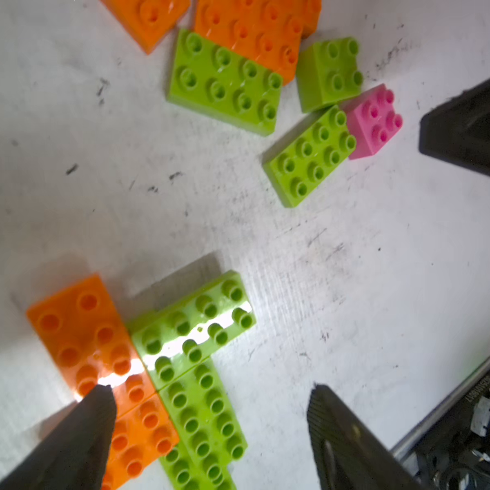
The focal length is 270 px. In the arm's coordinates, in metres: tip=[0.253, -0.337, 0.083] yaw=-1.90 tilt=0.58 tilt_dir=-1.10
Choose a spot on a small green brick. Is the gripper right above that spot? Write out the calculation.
Small green brick: pixel (195, 400)
Spot straight below the gripper: (173, 345)
Offset right in the image ~ 0.013 m
Offset up in the image ~ -0.032 m
Image right, in the arm's axes = (cos(yaw), sin(yaw)) = (cos(-1.90), sin(-1.90)) = (-0.323, -0.946)
Image up, in the arm's axes = (-sin(yaw), cos(yaw)) = (0.946, -0.323)
Move = offset right * image right + offset up * image up = 0.013 * (-0.323, -0.946) + (-0.032) * (0.946, -0.323) = (-0.034, -0.002) m
Target = tip + move = (0.253, -0.337) + (-0.034, -0.002) = (0.219, -0.339) m
Distance to move = sqrt((-0.034)**2 + (-0.002)**2) = 0.034 m
Lined up (within 0.02 m)? 0.034 >= 0.02, so no
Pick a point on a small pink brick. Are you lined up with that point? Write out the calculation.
Small pink brick: pixel (375, 121)
Spot straight below the gripper: (173, 345)
Offset right in the image ~ 0.131 m
Offset up in the image ~ 0.118 m
Image right, in the arm's axes = (cos(yaw), sin(yaw)) = (cos(-1.90), sin(-1.90)) = (-0.323, -0.946)
Image up, in the arm's axes = (-sin(yaw), cos(yaw)) = (0.946, -0.323)
Move = offset right * image right + offset up * image up = 0.131 * (-0.323, -0.946) + 0.118 * (0.946, -0.323) = (0.069, -0.162) m
Target = tip + move = (0.253, -0.337) + (0.069, -0.162) = (0.322, -0.499) m
Distance to move = sqrt(0.069**2 + (-0.162)**2) = 0.176 m
Lined up (within 0.02 m)? 0.176 >= 0.02, so no
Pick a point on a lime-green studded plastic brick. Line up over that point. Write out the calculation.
Lime-green studded plastic brick: pixel (220, 84)
Spot straight below the gripper: (173, 345)
Offset right in the image ~ 0.026 m
Offset up in the image ~ 0.123 m
Image right, in the arm's axes = (cos(yaw), sin(yaw)) = (cos(-1.90), sin(-1.90)) = (-0.323, -0.946)
Image up, in the arm's axes = (-sin(yaw), cos(yaw)) = (0.946, -0.323)
Move = offset right * image right + offset up * image up = 0.026 * (-0.323, -0.946) + 0.123 * (0.946, -0.323) = (0.108, -0.064) m
Target = tip + move = (0.253, -0.337) + (0.108, -0.064) = (0.361, -0.401) m
Distance to move = sqrt(0.108**2 + (-0.064)**2) = 0.126 m
Lined up already (within 0.02 m)? 0.126 >= 0.02, so no
